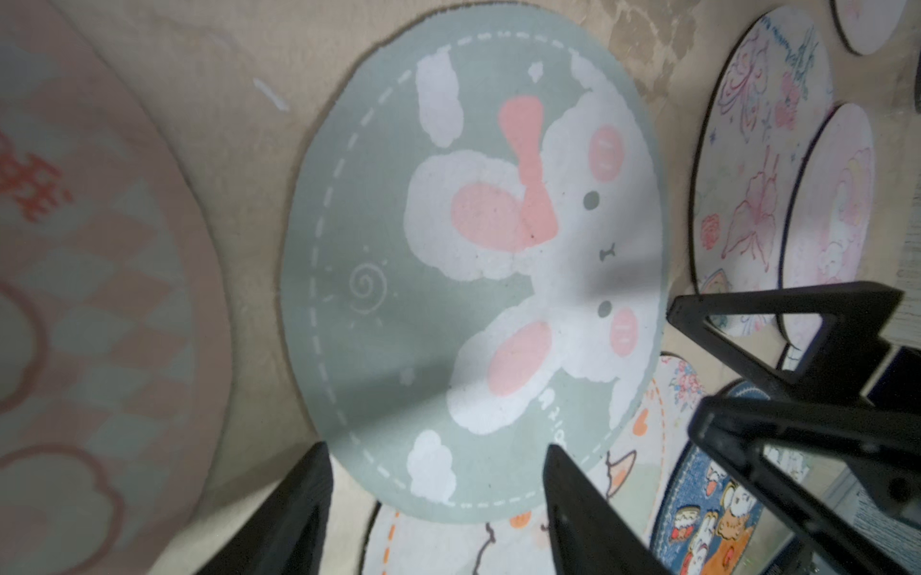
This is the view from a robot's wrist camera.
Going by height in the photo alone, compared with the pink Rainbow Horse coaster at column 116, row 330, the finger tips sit lower.
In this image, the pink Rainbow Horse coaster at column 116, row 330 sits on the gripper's left.
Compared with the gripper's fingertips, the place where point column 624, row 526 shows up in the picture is lower.
